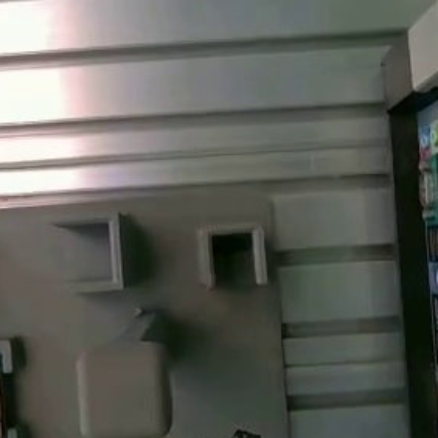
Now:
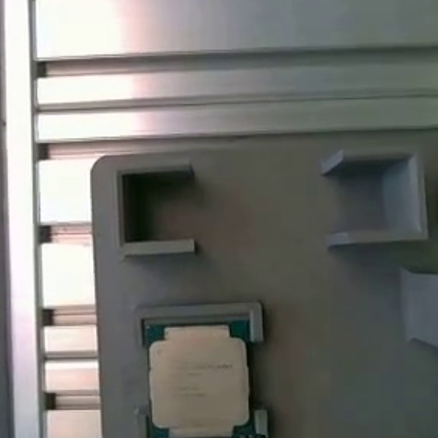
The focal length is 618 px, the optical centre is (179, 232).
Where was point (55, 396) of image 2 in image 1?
out of view
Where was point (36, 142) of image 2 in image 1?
out of view
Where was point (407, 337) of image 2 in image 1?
hidden
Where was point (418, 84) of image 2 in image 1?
[154, 149]
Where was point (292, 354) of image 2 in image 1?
[46, 382]
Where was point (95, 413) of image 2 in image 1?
out of view
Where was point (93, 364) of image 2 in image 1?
out of view
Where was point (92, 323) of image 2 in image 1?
out of view
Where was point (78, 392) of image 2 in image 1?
out of view
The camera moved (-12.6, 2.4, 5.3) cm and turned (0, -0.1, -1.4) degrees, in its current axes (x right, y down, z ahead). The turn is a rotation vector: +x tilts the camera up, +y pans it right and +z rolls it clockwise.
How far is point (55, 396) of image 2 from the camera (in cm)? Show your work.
Same point in image 1: out of view, so can't triangulate
Depth ≈ 29.5 cm
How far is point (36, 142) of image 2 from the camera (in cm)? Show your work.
Same point in image 1: out of view, so can't triangulate
Depth ≈ 29.8 cm
